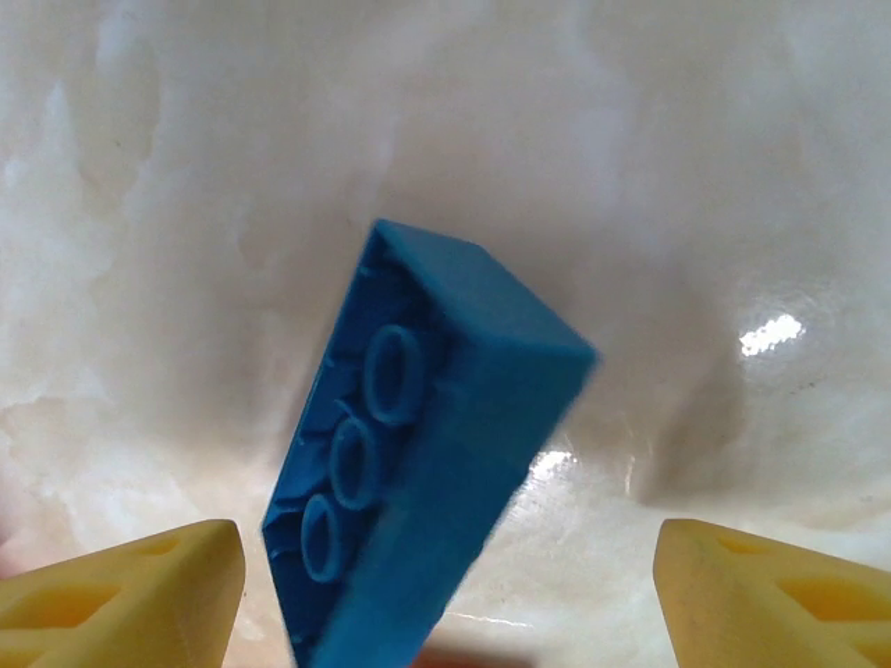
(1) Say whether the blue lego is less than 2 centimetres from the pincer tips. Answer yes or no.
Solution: no
